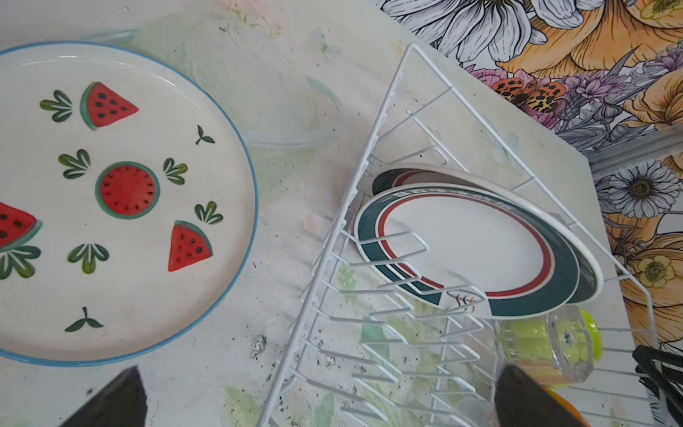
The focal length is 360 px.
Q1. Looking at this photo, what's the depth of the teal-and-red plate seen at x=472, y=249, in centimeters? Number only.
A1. 32

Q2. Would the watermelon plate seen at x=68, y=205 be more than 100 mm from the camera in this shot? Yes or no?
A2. Yes.

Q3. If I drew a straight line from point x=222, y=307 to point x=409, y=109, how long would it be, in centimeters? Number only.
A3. 36

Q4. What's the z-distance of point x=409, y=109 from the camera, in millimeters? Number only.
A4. 502

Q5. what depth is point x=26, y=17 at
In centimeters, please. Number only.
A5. 25

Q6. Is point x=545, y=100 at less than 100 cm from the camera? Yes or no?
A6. Yes.

